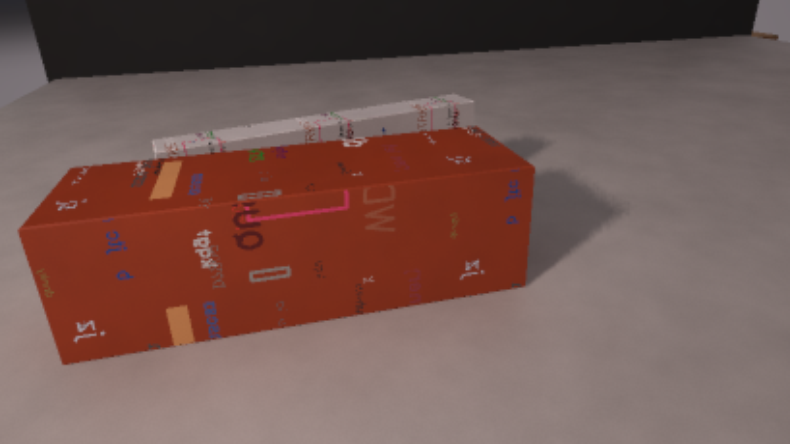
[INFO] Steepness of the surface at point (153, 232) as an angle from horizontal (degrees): 90°
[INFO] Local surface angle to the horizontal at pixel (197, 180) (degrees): 0°
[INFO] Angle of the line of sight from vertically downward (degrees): 63°
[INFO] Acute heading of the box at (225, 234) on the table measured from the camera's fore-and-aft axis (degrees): 76°
